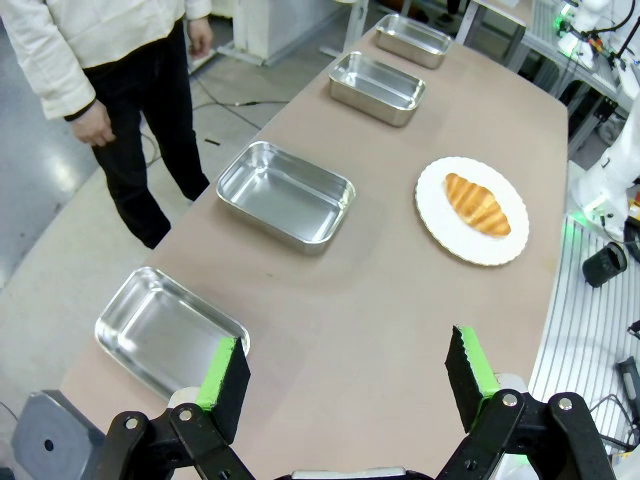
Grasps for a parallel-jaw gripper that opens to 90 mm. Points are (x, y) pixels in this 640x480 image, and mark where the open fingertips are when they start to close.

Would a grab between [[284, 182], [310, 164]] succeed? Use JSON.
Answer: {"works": true}

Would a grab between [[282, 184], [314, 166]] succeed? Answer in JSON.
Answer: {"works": true}

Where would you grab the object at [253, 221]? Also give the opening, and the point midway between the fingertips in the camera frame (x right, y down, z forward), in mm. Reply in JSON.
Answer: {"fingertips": [[245, 237], [259, 212]], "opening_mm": 47, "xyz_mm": [-97, -30, 518]}

